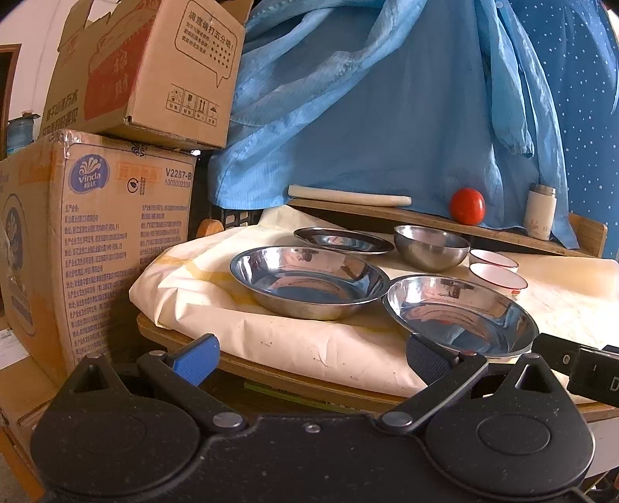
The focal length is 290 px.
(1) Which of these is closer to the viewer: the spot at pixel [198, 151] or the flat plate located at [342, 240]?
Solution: The spot at pixel [198, 151].
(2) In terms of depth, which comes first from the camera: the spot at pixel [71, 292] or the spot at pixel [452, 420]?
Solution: The spot at pixel [452, 420].
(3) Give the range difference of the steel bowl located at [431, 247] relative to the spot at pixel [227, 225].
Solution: -0.083 meters.
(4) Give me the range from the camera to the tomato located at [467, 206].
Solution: 0.453 meters.
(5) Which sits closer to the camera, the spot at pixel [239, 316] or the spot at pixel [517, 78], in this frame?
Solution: The spot at pixel [239, 316].
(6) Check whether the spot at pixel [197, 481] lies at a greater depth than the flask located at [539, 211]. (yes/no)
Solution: No.
